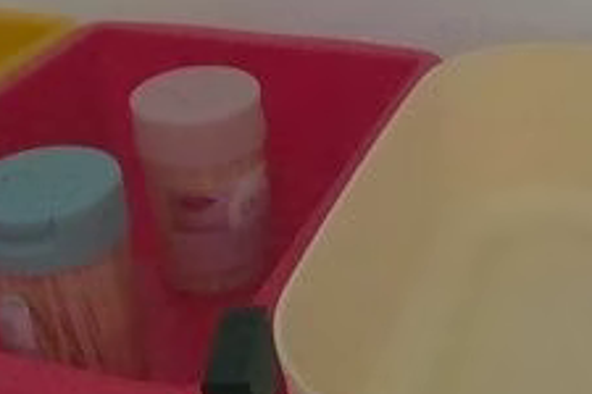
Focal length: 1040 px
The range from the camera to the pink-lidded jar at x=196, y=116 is 37.2cm.
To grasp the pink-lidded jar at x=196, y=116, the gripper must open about 4.3cm.
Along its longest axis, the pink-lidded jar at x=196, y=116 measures 8.8cm.
